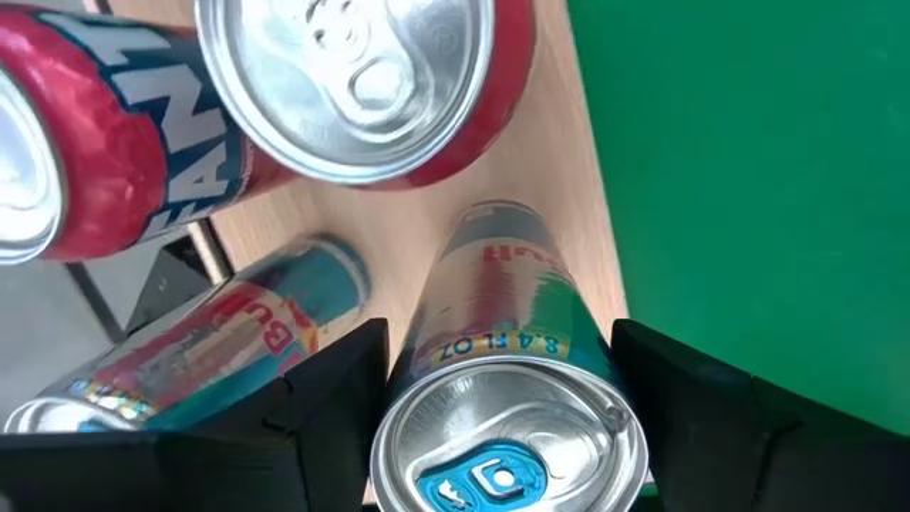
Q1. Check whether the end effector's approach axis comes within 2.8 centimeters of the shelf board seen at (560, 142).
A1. Nope.

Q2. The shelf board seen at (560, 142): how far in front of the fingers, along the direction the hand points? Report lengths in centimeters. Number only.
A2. 12.7

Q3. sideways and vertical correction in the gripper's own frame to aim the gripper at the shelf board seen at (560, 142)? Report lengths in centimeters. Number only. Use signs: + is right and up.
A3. 3.7, 3.3

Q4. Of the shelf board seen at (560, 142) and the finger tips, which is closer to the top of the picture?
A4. The shelf board seen at (560, 142).

